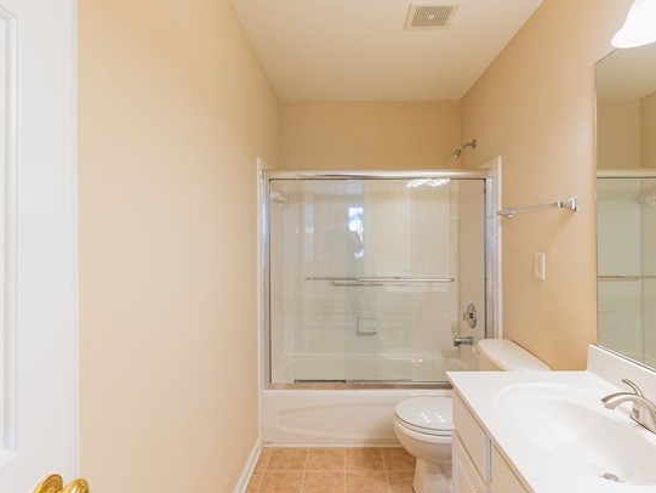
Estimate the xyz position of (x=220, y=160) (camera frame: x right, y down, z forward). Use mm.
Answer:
(-463, -370, 1566)

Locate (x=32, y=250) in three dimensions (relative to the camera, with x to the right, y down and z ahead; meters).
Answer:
(-0.42, 0.01, 0.53)

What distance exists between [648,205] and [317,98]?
2.40 m

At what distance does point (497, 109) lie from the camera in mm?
2145

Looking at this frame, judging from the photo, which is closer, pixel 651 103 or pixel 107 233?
pixel 107 233

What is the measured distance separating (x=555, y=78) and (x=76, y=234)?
1837mm

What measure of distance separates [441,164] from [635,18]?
1.96 m

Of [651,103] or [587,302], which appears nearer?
[651,103]

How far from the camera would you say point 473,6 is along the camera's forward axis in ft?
5.56

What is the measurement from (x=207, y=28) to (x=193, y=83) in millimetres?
305

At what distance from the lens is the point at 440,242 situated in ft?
8.57

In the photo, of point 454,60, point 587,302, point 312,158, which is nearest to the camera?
point 587,302

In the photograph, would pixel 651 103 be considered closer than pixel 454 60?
Yes

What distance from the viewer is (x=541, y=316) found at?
1.65 meters

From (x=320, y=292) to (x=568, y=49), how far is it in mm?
1977

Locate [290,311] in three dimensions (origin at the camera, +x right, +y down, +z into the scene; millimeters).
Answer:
(-270, 476, 2626)

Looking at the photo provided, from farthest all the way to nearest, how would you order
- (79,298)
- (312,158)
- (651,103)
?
(312,158) → (651,103) → (79,298)

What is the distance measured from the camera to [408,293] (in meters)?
2.64

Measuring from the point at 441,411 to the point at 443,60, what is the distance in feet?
6.82

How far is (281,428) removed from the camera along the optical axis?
2.26 m

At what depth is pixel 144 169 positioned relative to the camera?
3.26ft

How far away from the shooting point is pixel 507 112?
201 centimetres

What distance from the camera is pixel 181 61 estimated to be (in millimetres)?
1211
